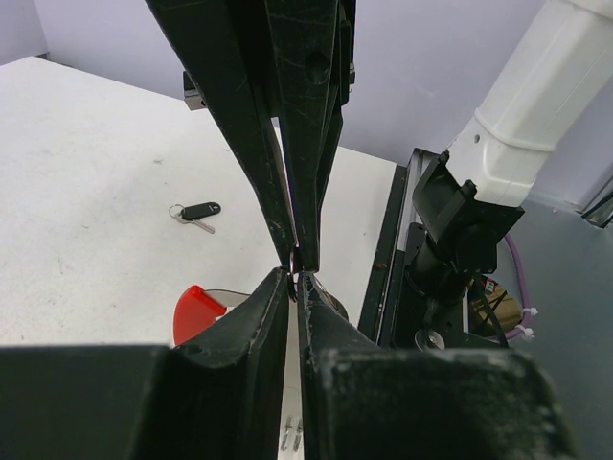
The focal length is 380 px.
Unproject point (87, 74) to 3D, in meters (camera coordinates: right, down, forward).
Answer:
(-0.391, -0.289, 0.672)

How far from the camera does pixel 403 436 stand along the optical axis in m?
0.029

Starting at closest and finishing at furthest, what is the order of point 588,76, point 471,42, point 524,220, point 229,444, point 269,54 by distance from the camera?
point 229,444 < point 269,54 < point 588,76 < point 471,42 < point 524,220

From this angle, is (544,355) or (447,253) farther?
(544,355)

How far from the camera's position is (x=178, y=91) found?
706 millimetres

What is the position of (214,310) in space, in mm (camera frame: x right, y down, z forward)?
(-42, 36, 175)

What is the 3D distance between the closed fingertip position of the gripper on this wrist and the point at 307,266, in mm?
8

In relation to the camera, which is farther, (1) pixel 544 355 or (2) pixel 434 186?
(1) pixel 544 355

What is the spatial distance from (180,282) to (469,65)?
19.48 inches

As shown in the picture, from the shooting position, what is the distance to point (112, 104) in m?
0.609

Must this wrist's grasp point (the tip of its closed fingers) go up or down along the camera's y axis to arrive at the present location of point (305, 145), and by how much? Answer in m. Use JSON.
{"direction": "up", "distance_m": 0.046}

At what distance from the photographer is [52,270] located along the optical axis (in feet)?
1.192

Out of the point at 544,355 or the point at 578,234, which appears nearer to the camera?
the point at 544,355

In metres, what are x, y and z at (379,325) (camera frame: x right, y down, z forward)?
(0.076, 0.092, 0.382)

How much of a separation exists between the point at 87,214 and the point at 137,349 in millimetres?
456

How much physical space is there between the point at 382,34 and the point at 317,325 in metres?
0.566

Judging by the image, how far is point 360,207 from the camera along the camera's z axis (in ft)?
1.689

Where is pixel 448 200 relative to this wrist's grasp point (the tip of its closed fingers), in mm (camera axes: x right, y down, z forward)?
(129, -46, 173)

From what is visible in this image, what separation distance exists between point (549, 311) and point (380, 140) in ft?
1.210

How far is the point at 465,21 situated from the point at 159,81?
53.2 cm

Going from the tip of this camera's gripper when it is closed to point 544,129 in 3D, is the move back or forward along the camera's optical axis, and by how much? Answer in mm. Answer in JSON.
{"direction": "forward", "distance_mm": 119}

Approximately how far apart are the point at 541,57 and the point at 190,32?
24.3 centimetres

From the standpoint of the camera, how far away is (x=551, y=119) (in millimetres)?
263

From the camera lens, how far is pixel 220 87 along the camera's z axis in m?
0.115

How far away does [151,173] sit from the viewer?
49.6cm

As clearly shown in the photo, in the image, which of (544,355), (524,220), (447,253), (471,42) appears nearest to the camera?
(447,253)

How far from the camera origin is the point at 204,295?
176 millimetres
